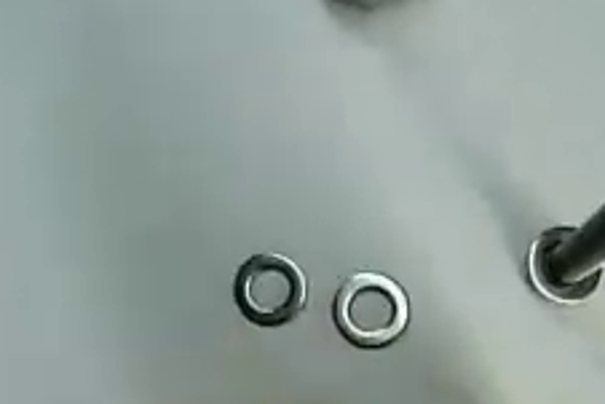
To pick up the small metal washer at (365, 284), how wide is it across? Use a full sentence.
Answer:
The small metal washer at (365, 284) is approximately 0.019 meters in width.
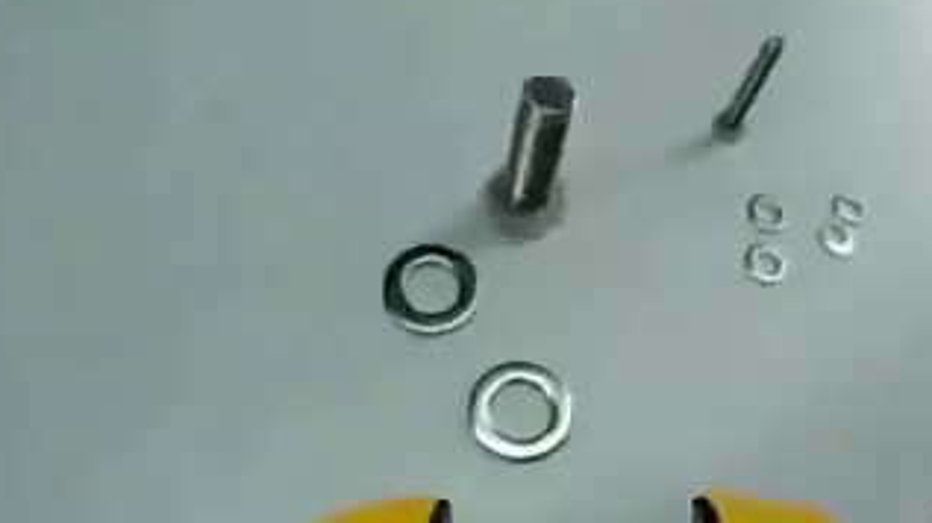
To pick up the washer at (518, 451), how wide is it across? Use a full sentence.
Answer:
The washer at (518, 451) is approximately 0.035 meters in width.
